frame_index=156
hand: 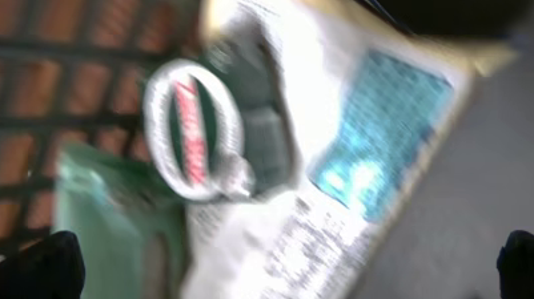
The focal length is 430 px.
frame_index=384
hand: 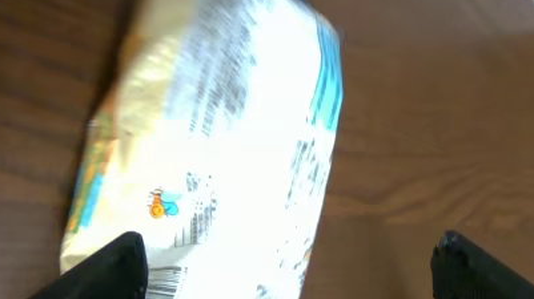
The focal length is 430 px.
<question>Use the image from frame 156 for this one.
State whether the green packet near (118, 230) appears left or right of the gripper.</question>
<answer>Left, as far as I can tell.</answer>
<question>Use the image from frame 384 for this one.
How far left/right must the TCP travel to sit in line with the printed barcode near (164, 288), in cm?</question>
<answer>Roughly 4.8 centimetres left for the printed barcode near (164, 288).</answer>
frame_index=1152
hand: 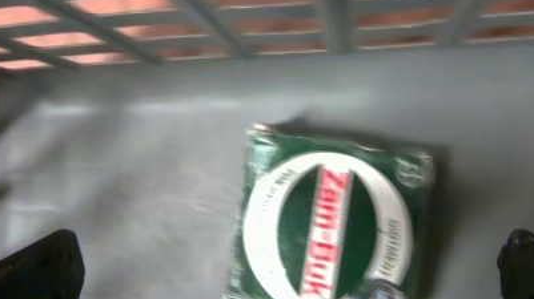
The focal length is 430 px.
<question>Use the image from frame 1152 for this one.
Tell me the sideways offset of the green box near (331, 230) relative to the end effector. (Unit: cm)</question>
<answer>1.6 centimetres right, more or less.</answer>
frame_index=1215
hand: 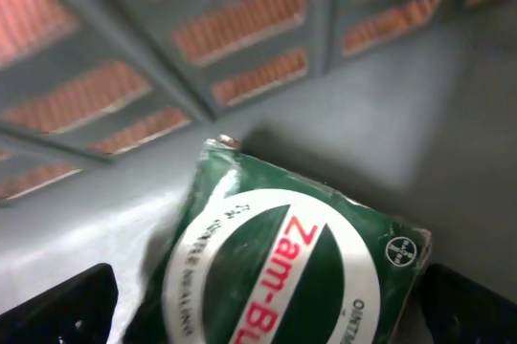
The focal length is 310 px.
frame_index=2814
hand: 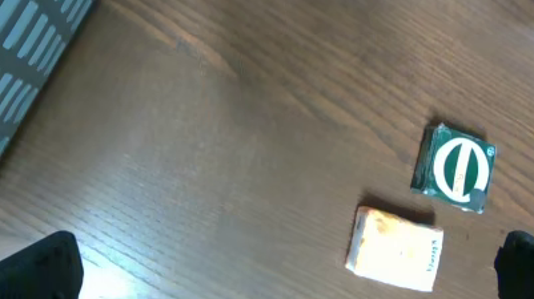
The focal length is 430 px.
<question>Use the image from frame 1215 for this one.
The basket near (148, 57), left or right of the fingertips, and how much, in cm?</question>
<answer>Roughly 2.1 centimetres left for the basket near (148, 57).</answer>
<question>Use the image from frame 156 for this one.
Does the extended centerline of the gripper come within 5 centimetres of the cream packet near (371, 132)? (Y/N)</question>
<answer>Y</answer>
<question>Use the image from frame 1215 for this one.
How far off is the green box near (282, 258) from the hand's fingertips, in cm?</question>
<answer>That's about 2.2 centimetres.</answer>
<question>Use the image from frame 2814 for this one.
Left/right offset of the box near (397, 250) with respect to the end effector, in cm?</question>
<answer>9.1 centimetres right.</answer>
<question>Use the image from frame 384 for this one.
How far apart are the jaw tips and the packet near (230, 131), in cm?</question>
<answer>About 11.2 centimetres straight-line.</answer>
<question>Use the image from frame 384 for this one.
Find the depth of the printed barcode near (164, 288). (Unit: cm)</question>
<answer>Maybe 17.1 centimetres.</answer>
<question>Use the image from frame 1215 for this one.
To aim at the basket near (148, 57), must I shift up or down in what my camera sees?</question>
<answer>Up, in the camera frame.</answer>
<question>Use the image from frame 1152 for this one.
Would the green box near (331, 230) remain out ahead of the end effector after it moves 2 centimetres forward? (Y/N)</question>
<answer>Y</answer>
